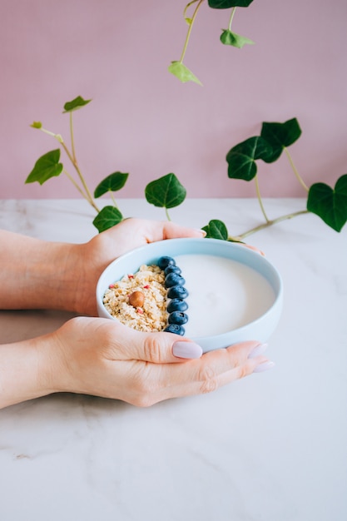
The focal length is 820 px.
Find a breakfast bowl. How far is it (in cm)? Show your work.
Pixel: (195, 291)
Edge pixels: (98, 283), (281, 300)
Apparent span = √((281 − 98)² + (300 − 283)²) = 184 px
True span ≈ 15.0 cm
Distance from the camera = focal length × true span ÷ apparent span = 820 × 15.0 ÷ 184 = 66.8 cm
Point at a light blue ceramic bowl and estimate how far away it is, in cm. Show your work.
Pixel: (203, 248)
Edge pixels: (113, 261), (281, 305)
Apparent span = √((281 − 113)² + (305 − 261)²) = 174 px
True span ≈ 14.7 cm
Distance from the camera = focal length × true span ÷ apparent span = 820 × 14.7 ÷ 174 = 69.3 cm
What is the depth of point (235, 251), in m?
0.71
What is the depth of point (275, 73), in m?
0.91
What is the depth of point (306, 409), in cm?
63.8
